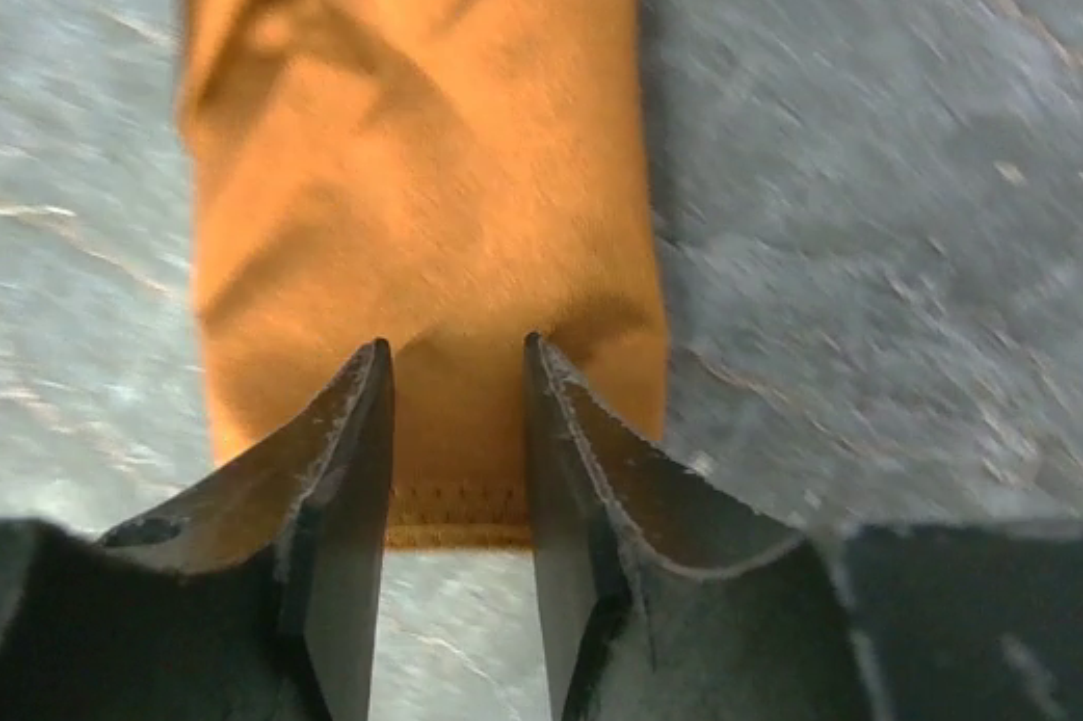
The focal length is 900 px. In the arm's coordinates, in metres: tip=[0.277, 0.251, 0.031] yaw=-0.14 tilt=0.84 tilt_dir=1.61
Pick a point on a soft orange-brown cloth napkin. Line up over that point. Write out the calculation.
Soft orange-brown cloth napkin: at (414, 127)
Going straight down, the gripper lands at: (469, 351)
Offset right in the picture ~ -0.011 m
Offset up in the picture ~ 0.040 m
Picture right, in the arm's axes = (cos(yaw), sin(yaw)) = (cos(-0.14), sin(-0.14)) = (0.990, -0.140)
Picture up, in the arm's axes = (-sin(yaw), cos(yaw)) = (0.140, 0.990)
Move = offset right * picture right + offset up * picture up = -0.011 * (0.990, -0.140) + 0.040 * (0.140, 0.990) = (-0.005, 0.041) m
New position = tip + move = (0.277, 0.251) + (-0.005, 0.041) = (0.272, 0.292) m
Distance to move = sqrt((-0.005)**2 + 0.041**2) = 0.041 m
Lined up already (within 0.02 m)? 0.041 >= 0.02, so no
